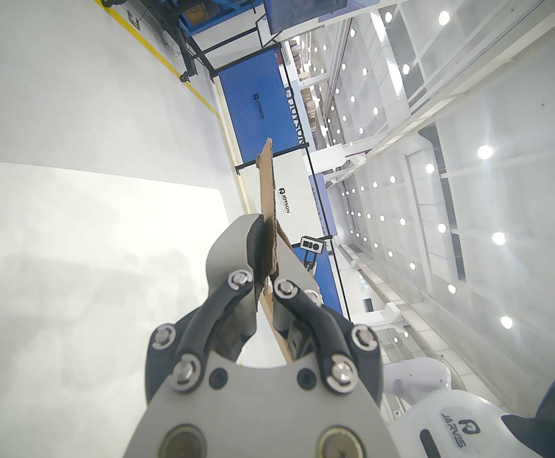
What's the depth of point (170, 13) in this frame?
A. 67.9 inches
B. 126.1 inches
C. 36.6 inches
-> A
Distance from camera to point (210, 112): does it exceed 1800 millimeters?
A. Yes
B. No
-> A
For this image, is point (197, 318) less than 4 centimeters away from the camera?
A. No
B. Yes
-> A
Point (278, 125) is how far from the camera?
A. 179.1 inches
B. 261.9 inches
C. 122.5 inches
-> C
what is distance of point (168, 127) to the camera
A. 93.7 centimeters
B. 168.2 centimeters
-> B
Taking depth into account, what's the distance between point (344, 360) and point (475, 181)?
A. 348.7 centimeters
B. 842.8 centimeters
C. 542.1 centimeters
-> C
